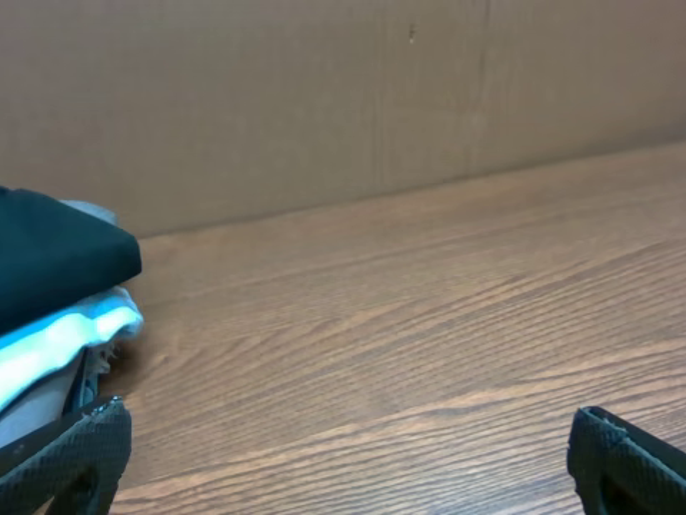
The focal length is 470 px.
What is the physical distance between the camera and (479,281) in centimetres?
44.1

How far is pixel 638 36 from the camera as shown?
24.91 inches

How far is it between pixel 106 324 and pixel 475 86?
20.28 inches

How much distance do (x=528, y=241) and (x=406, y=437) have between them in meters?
0.290

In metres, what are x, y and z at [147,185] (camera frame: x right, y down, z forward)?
(-0.237, -0.088, 0.568)

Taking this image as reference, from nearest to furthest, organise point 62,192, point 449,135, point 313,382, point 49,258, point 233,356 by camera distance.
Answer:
point 49,258, point 313,382, point 233,356, point 62,192, point 449,135

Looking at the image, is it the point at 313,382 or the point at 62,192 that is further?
the point at 62,192

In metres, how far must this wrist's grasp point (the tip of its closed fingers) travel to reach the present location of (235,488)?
0.218

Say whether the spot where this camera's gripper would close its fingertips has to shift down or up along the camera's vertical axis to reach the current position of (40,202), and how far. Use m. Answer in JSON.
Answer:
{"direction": "up", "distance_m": 0.075}

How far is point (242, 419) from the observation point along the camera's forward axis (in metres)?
0.321

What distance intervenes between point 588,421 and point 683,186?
2.116 feet

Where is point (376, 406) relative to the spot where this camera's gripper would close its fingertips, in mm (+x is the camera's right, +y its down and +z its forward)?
(22, 69, 224)

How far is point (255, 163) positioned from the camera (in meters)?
0.584

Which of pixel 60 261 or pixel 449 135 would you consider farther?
pixel 449 135

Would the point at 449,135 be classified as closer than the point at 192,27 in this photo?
No

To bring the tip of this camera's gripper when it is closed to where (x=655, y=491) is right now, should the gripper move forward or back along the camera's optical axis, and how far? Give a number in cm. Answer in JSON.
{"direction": "back", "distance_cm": 2.7}

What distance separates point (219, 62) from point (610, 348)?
1.549 ft

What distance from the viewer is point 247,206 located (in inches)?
24.17

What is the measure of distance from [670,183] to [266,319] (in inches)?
21.59

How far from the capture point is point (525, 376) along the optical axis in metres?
0.329

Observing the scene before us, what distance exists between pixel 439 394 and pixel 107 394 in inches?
9.85

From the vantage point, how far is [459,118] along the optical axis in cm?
62.2

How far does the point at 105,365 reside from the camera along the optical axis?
36.4 cm

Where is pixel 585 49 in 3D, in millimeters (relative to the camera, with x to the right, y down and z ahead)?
(330, -283, 620)

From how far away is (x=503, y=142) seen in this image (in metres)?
0.661

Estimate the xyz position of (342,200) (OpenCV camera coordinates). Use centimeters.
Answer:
(-0.1, -7.8, 64.4)

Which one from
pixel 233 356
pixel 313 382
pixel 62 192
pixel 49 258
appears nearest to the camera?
pixel 49 258
